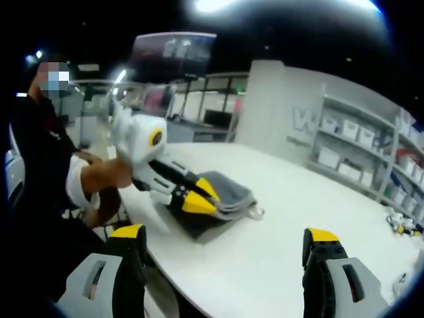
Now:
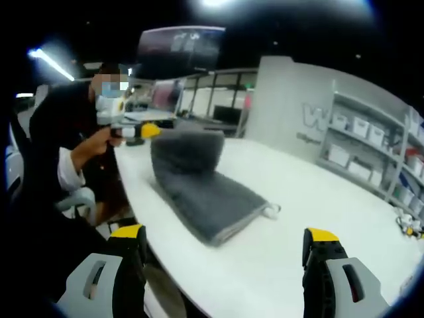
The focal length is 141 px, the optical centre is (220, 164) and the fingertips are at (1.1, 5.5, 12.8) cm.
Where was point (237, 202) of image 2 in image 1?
[226, 202]
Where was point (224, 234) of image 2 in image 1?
[211, 232]
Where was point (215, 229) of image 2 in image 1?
[202, 228]
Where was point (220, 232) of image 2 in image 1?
[207, 231]
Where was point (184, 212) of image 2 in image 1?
[174, 211]
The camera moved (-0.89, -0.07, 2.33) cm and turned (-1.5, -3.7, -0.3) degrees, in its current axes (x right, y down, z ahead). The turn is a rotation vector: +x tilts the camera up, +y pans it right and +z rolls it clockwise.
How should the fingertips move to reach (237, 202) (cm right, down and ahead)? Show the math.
Same point in image 1: (226, 202)
Lens distortion: small
Corrected for the turn = (226, 202) rotated by (1.5, 3.7, 0.3) degrees = (235, 198)
Parallax in y = 198 − 202 = -4 px, too small to triangulate
Depth by eye ≈ 27.9 cm
Right of the camera ≈ 3.4 cm
Down from the camera ≈ 7.8 cm
Offset = (right, down, depth) − fingertips = (3.4, 7.8, 27.9) − (1.1, 5.5, 12.8) = (2.3, 2.3, 15.1) cm
Is that point where the fingertips would close? no
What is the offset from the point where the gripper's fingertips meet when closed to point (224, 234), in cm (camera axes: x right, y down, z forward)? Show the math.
Same point in image 1: (211, 232)
Lens distortion: small
Corrected for the turn = (211, 232) rotated by (1.5, 3.7, 0.3) degrees = (220, 227)
Parallax in y = 227 − 234 = -7 px, too small to triangulate
Depth by eye ≈ 19.9 cm
Right of the camera ≈ 0.6 cm
Down from the camera ≈ 10.8 cm
Offset = (right, down, depth) − fingertips = (0.6, 10.8, 19.9) − (1.1, 5.5, 12.8) = (-0.5, 5.3, 7.1) cm
Is that point where the fingertips would close? no
